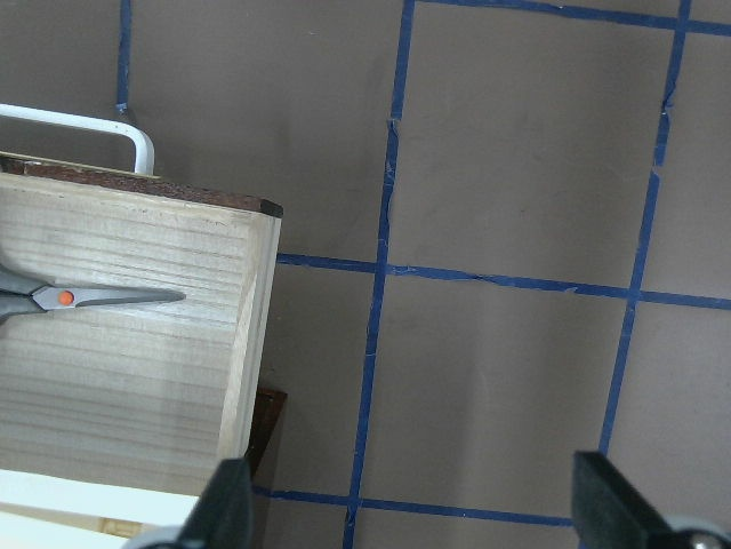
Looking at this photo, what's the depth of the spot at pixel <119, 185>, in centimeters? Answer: 30.6 cm
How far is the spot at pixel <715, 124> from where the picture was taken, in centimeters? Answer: 46.7 cm
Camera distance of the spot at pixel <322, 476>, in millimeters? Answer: 524 mm
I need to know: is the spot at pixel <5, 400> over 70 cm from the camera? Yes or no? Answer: no
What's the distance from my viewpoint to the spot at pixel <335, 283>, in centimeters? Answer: 49.3 cm
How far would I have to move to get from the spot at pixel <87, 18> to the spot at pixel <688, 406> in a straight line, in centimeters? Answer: 65.8 cm
